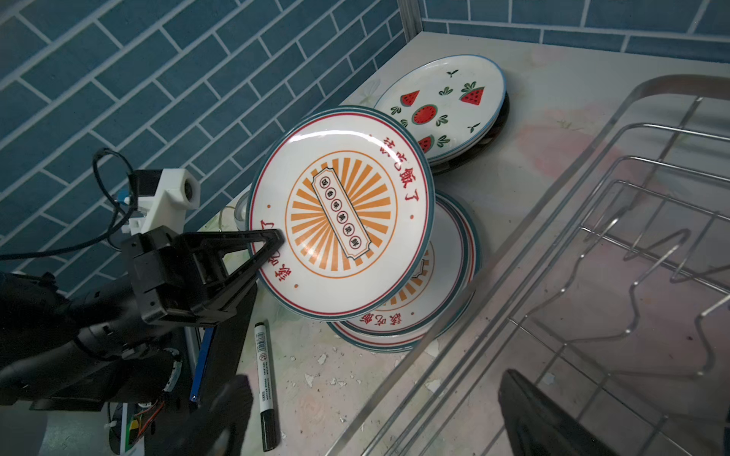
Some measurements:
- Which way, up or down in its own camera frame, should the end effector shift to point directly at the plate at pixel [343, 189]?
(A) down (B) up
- (B) up
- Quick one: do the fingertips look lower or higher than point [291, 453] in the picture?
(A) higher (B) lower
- (A) higher
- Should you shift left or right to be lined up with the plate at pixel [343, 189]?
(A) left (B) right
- (A) left
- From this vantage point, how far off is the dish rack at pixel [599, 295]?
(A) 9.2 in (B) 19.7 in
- (A) 9.2 in
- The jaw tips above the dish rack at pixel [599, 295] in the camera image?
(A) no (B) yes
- (A) no
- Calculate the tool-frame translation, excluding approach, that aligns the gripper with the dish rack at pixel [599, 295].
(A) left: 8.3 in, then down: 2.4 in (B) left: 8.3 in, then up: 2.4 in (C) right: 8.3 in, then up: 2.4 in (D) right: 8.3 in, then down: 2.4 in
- (D) right: 8.3 in, then down: 2.4 in
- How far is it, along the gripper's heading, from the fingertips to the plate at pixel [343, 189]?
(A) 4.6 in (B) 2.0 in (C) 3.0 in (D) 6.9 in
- (D) 6.9 in
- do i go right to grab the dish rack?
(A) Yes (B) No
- (A) Yes
